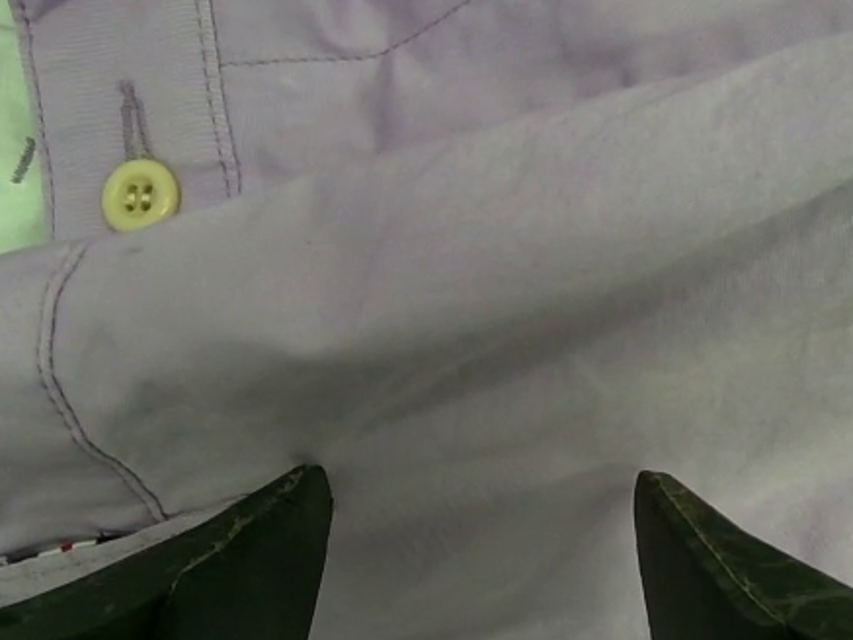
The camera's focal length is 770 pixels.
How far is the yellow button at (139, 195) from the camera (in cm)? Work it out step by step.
Physical span ~ 1.5 cm
Opposite edges: (102, 195), (178, 195)
Span in pixels = 178 - 102 = 76 px
Distance from the camera = focal length * physical span / span in pixels = 770 * 1.5 / 76 = 15.2 cm
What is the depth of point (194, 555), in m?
0.098
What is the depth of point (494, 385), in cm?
14.9
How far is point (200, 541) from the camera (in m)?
0.103
